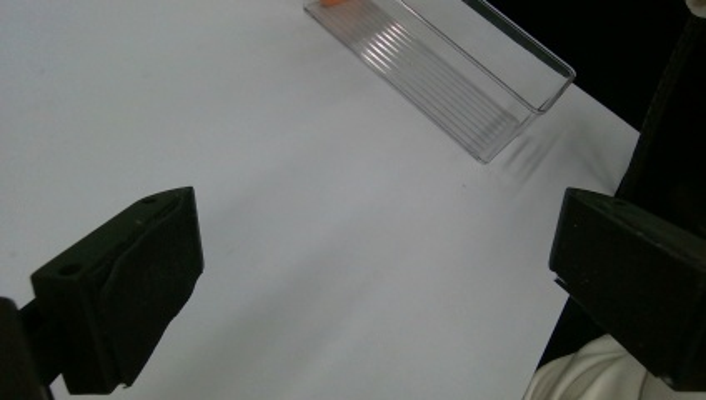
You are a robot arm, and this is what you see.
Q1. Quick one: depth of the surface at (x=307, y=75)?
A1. 330 mm

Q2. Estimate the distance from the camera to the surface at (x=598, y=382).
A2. 245 mm

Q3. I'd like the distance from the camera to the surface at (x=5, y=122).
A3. 226 mm

